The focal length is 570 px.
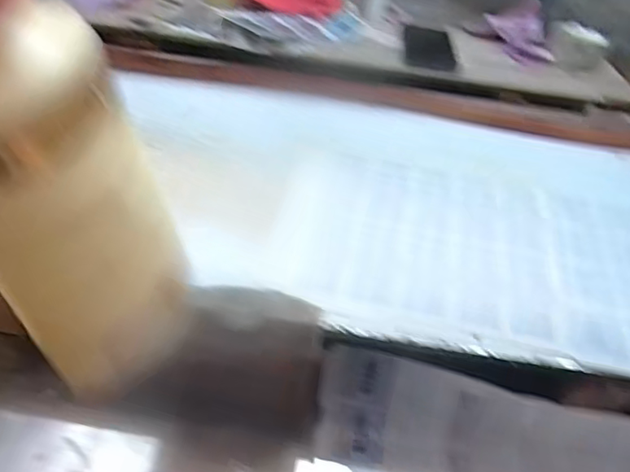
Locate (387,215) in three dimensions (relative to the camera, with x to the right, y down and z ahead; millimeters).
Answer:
(67, -19, 531)

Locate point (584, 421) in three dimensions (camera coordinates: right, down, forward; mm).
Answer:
(219, 151, 466)

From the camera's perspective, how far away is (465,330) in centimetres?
43.5

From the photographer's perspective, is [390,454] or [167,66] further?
[167,66]

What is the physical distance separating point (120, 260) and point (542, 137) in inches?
21.83

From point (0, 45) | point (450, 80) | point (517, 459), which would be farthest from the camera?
point (450, 80)

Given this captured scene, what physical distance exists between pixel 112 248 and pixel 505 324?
305 mm

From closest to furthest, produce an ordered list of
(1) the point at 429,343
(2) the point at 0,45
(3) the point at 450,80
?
(2) the point at 0,45, (1) the point at 429,343, (3) the point at 450,80

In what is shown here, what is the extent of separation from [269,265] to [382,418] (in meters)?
0.166

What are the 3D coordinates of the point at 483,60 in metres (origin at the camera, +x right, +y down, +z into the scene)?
(0.240, -0.249, 0.814)

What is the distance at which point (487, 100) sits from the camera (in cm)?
72.5

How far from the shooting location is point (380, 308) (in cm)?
44.1

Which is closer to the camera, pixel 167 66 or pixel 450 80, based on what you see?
pixel 167 66

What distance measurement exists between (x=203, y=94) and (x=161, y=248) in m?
0.384

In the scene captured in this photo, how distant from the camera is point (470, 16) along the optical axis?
87.4 cm

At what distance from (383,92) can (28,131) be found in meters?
0.541

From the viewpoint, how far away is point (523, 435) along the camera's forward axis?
0.472 m

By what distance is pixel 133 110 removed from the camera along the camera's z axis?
1.876ft

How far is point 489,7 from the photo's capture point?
860mm

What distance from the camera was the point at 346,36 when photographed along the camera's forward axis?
770mm

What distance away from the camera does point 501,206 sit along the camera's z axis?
0.556 metres

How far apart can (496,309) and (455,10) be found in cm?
58.4

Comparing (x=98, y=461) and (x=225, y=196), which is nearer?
(x=98, y=461)
